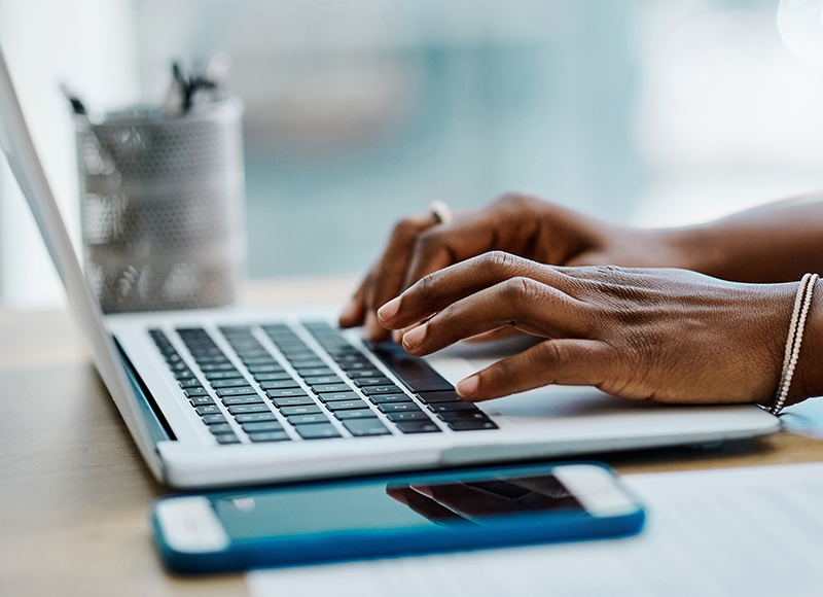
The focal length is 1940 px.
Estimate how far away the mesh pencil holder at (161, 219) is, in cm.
97.2
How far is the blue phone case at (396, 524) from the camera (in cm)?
64.0
